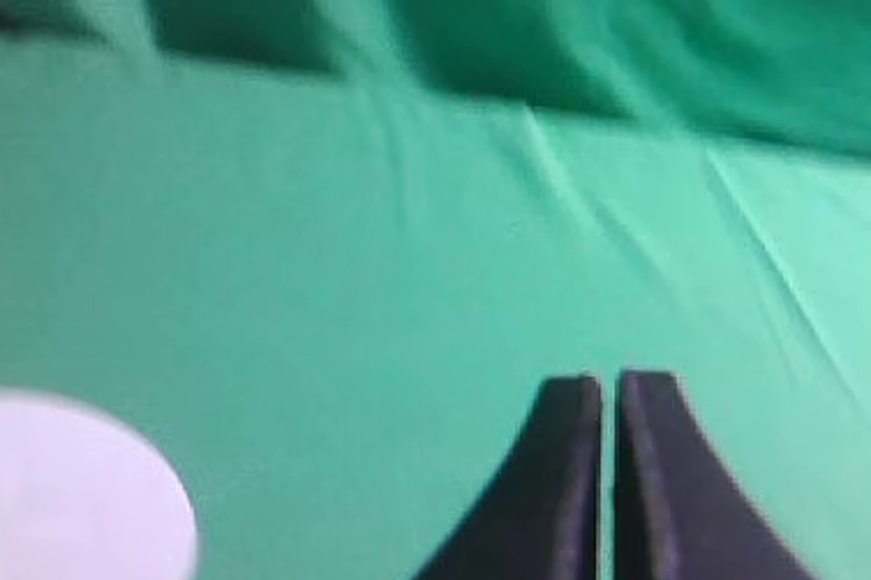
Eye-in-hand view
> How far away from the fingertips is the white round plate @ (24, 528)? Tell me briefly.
Estimated at 31.9 cm.
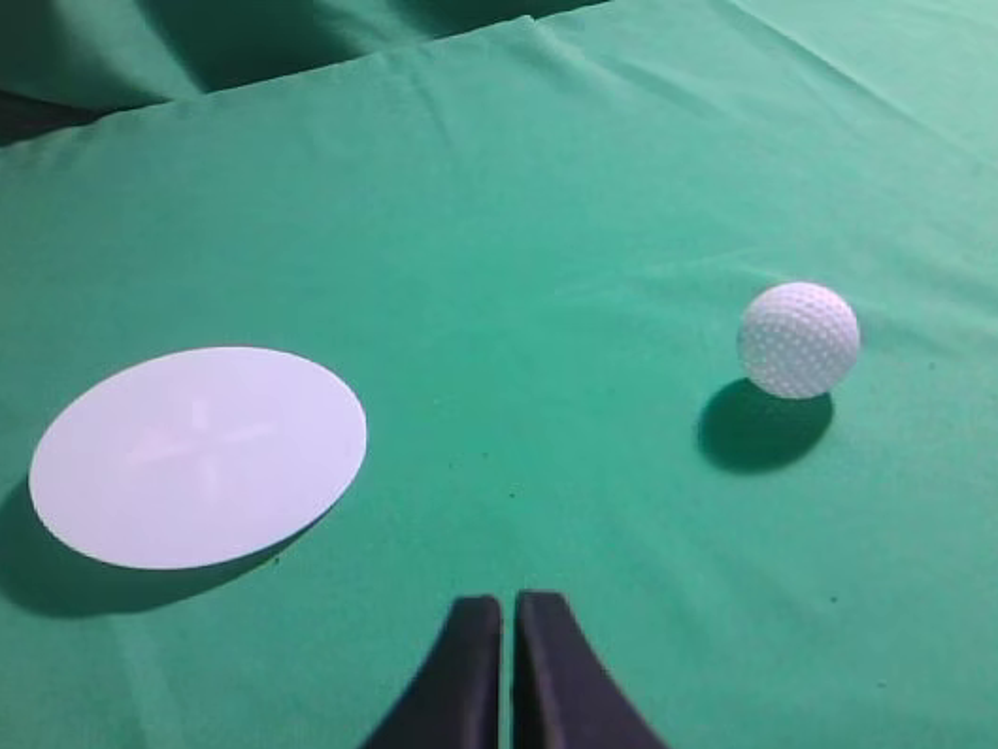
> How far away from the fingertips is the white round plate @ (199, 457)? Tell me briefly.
Estimated at 25.2 cm.
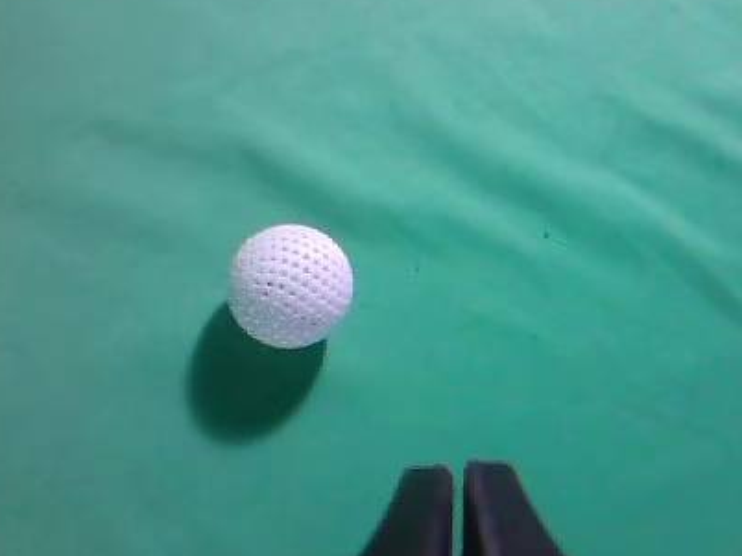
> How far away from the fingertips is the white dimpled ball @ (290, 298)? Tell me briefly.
Estimated at 16.7 cm.
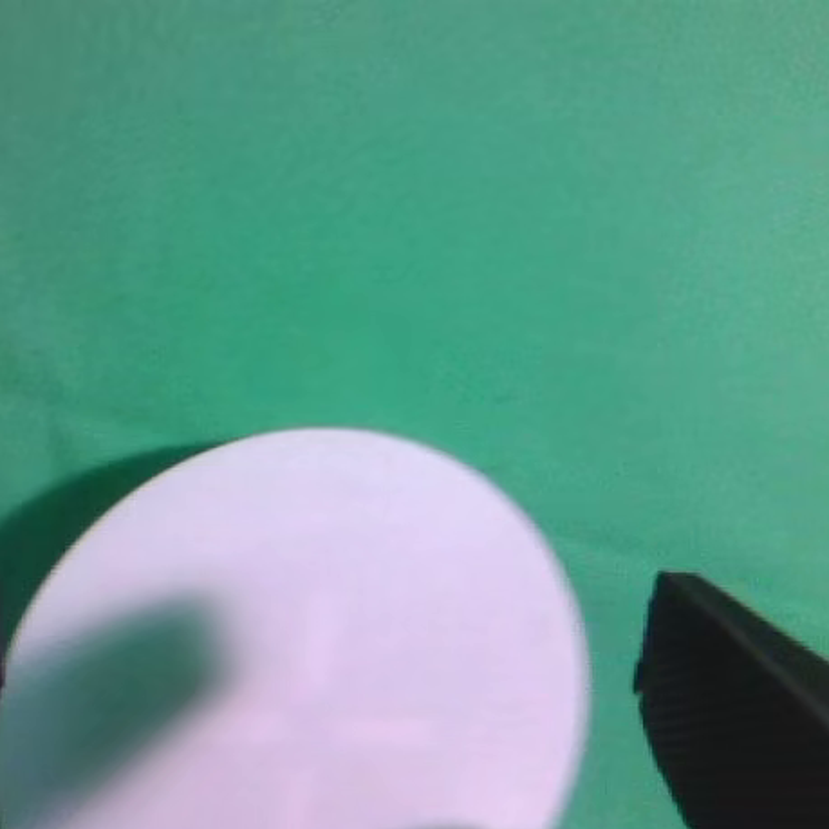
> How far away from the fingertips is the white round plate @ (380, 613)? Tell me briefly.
Estimated at 7.4 cm.
